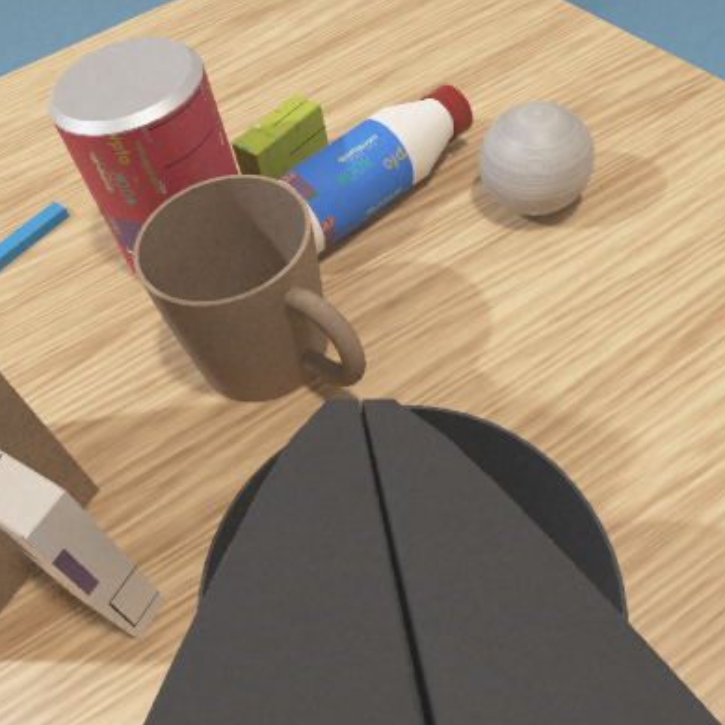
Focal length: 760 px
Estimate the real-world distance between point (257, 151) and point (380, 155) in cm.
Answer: 7
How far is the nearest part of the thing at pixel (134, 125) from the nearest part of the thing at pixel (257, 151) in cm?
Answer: 1
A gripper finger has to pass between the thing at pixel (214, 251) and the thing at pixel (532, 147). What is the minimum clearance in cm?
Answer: 10
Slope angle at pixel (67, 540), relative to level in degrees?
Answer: 90
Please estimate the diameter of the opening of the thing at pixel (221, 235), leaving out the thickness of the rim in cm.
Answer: 7
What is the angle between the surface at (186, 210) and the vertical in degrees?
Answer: 2
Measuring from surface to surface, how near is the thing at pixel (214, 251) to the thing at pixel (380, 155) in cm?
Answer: 1
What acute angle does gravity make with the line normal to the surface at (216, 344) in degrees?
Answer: 86
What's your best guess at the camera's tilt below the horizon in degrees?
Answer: 54
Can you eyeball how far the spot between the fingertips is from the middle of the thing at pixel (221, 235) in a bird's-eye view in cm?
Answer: 17
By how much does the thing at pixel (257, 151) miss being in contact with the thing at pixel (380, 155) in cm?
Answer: 2
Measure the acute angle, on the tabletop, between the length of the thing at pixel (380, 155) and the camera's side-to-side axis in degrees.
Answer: 42
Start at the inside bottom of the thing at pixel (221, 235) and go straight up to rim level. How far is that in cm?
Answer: 8
